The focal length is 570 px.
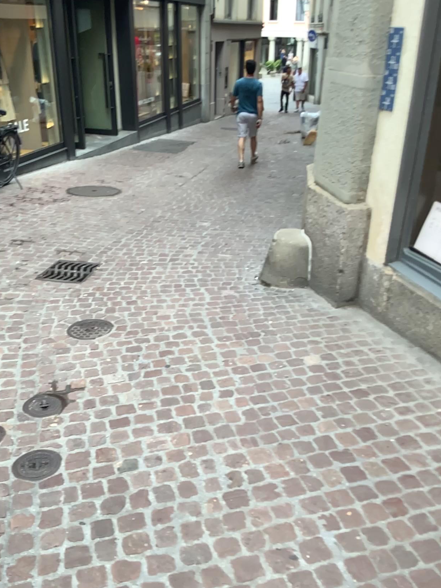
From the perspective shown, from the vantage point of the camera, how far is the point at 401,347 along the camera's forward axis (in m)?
3.36

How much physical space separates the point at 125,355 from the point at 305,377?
1.05 meters

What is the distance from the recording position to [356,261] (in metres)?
3.85

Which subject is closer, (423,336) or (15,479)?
(15,479)

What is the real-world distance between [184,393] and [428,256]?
1.66 meters

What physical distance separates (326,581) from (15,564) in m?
1.05

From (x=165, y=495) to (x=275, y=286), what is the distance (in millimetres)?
2342

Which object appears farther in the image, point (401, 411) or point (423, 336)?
point (423, 336)

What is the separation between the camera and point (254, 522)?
82.9 inches

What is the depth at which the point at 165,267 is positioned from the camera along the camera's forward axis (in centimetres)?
480

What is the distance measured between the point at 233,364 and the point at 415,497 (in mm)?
1296

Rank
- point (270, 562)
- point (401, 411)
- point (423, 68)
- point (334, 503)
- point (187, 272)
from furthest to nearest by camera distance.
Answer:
point (187, 272), point (423, 68), point (401, 411), point (334, 503), point (270, 562)

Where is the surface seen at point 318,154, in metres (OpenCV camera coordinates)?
(0.70, -0.99, 4.06)

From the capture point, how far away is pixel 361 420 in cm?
270

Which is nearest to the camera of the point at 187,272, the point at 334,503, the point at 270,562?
the point at 270,562

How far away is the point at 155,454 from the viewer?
249cm

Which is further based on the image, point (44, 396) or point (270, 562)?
point (44, 396)

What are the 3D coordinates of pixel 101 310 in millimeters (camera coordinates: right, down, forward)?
(-835, 114, 3975)

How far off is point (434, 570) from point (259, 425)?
1.00 meters

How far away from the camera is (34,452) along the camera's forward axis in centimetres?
250

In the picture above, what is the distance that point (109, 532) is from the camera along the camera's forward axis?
2063 millimetres

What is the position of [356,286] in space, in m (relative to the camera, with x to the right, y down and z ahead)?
(0.94, -0.05, 3.93)

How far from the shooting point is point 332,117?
12.6ft
